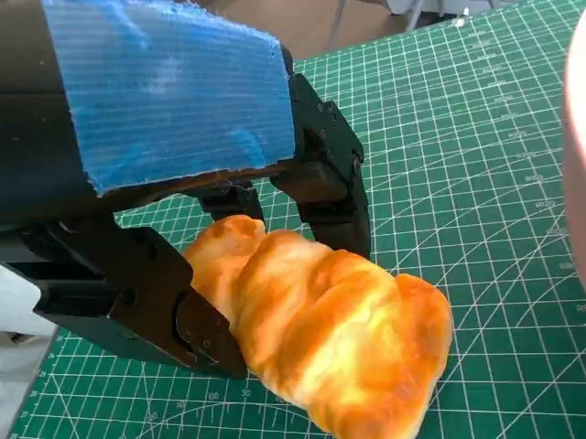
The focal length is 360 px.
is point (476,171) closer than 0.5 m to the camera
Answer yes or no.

Yes

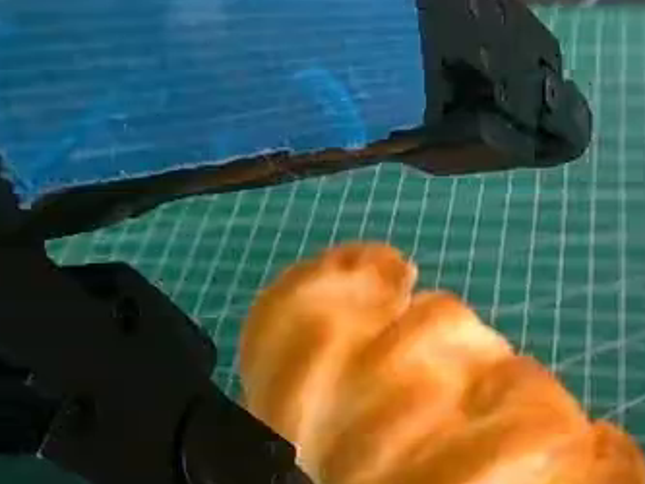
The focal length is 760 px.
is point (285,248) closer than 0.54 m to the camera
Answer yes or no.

Yes

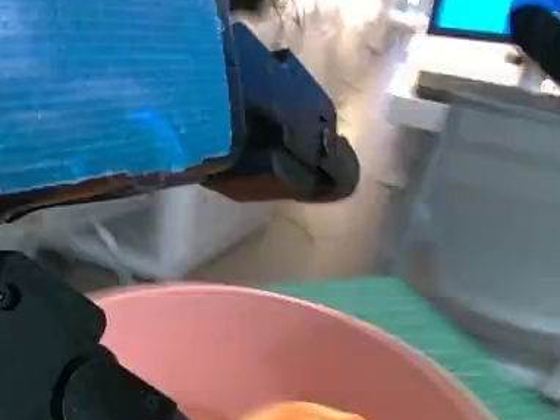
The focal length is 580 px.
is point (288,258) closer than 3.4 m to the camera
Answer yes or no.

Yes

